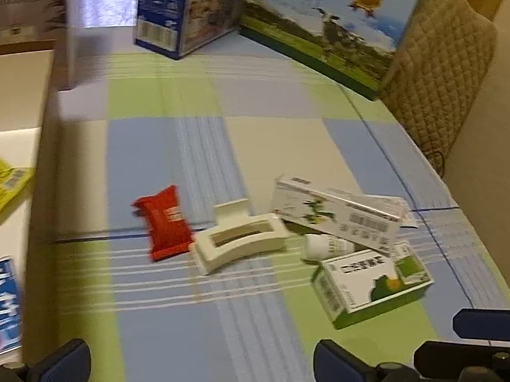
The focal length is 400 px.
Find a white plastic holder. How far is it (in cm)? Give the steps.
Location: (240, 243)
Opposite edges: (226, 203), (245, 258)
Apparent size = √((245 - 226)² + (258 - 203)²) = 58 px
True size ≈ 5.2 cm
Distance from the camera = focal length × true size / apparent size = 400 × 5.2 / 58 = 35.9 cm
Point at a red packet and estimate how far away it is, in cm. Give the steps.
Location: (165, 222)
Opposite edges: (154, 195), (175, 255)
Apparent size = √((175 - 154)² + (255 - 195)²) = 64 px
True size ≈ 5.8 cm
Distance from the camera = focal length × true size / apparent size = 400 × 5.8 / 64 = 36.2 cm
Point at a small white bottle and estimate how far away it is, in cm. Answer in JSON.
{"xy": [323, 247], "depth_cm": 35.4}
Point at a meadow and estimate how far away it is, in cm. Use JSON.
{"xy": [360, 72], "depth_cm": 55.4}
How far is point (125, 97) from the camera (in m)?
0.479
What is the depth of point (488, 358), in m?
0.146
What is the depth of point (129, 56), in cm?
54.5
